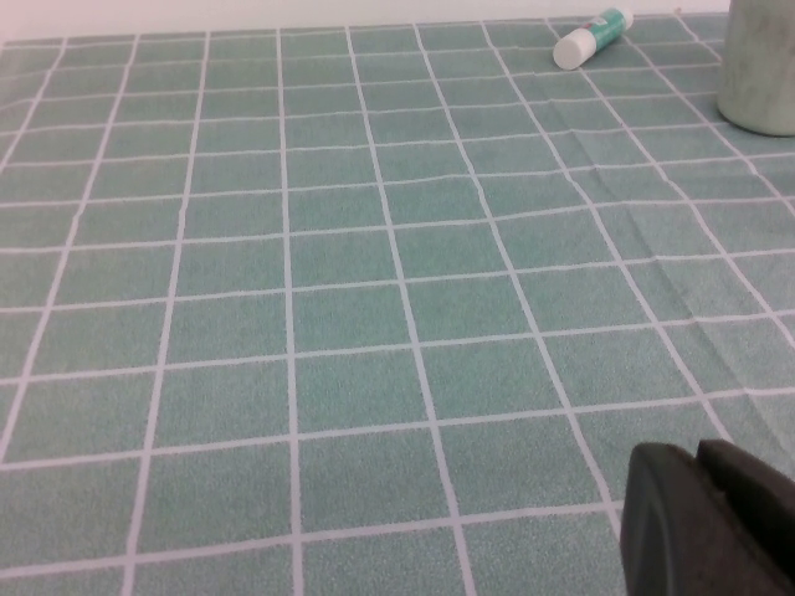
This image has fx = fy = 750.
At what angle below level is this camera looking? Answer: around 40°
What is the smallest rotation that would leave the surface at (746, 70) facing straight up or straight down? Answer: around 82°
